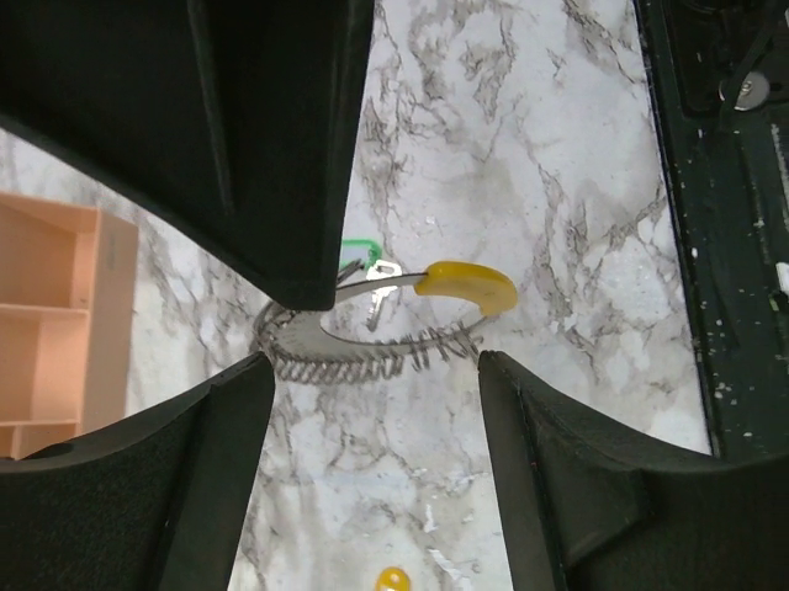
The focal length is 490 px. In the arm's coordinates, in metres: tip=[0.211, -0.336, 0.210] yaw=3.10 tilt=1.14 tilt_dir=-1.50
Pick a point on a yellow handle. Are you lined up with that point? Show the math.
Yellow handle: at (477, 283)
Spot straight below the gripper: (451, 397)
Offset right in the picture ≈ 0.031 m
Offset up in the picture ≈ 0.031 m
Picture right, in the arm's axes = (cos(yaw), sin(yaw)) = (cos(3.10), sin(3.10)) = (-0.999, 0.042)
Picture up, in the arm's axes = (-sin(yaw), cos(yaw)) = (-0.042, -0.999)
Move = offset right × picture right + offset up × picture up = 0.031 × (-0.999, 0.042) + 0.031 × (-0.042, -0.999) = (-0.032, -0.030) m
Goal = tip + move = (0.211, -0.336) + (-0.032, -0.030) = (0.179, -0.366) m
Length of the move = √((-0.032)² + (-0.030)²) = 0.044 m
Lined up (within 0.02 m)? 0.044 ≥ 0.02, so no
